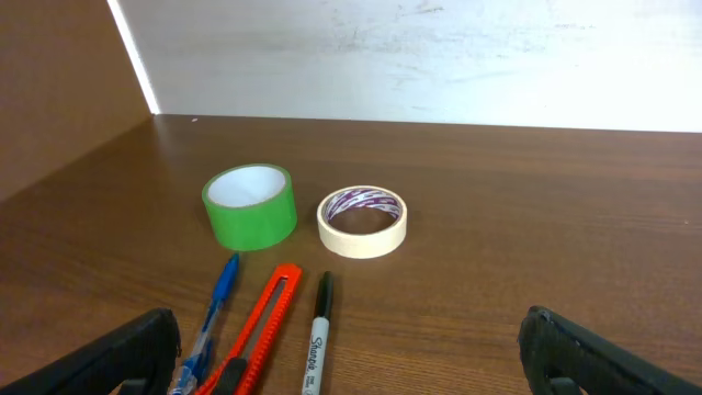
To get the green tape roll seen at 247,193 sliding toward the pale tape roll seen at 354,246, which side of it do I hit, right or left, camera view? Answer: left
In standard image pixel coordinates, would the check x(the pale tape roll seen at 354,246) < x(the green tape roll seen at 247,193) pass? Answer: no
